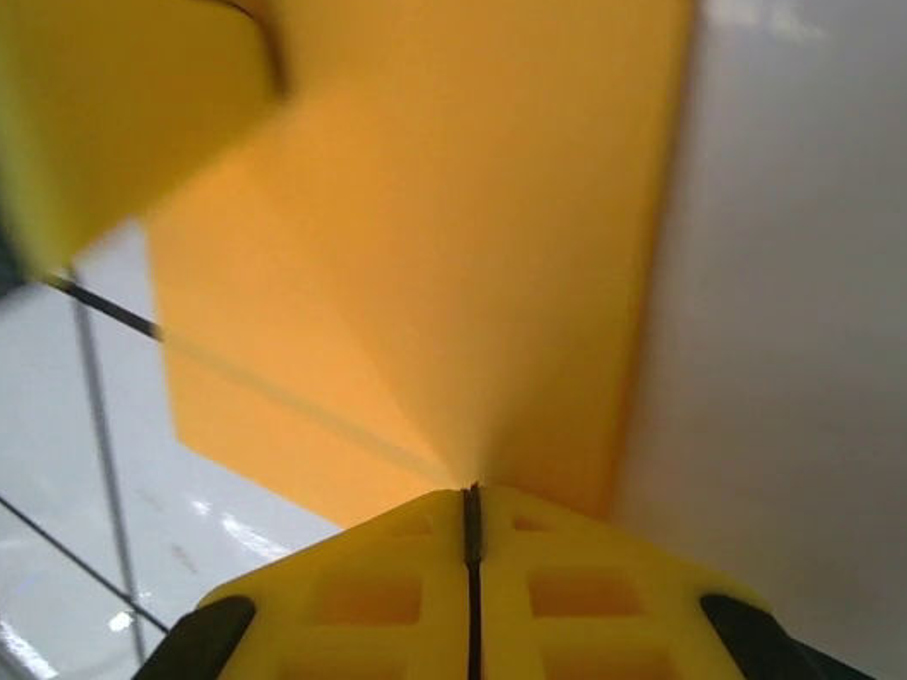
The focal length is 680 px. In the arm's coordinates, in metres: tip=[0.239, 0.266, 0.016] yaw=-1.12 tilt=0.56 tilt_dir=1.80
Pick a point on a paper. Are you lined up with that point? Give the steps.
Paper: at (478, 200)
Going straight down, the gripper lands at: (507, 487)
Gap right in the picture ≈ -0.004 m
Gap up in the picture ≈ 0.044 m
Picture right, in the arm's axes = (cos(yaw), sin(yaw)) = (cos(-1.12), sin(-1.12)) = (0.436, -0.900)
Picture up, in the arm's axes = (-sin(yaw), cos(yaw)) = (0.900, 0.436)
Move = gap right × picture right + gap up × picture up = -0.004 × (0.436, -0.900) + 0.044 × (0.900, 0.436) = (0.038, 0.023) m
Target = tip + move = (0.239, 0.266) + (0.038, 0.023) = (0.277, 0.289) m
Distance to move = √(0.038² + 0.023²) = 0.044 m
Lined up (within 0.02 m)? 0.044 ≥ 0.02, so no
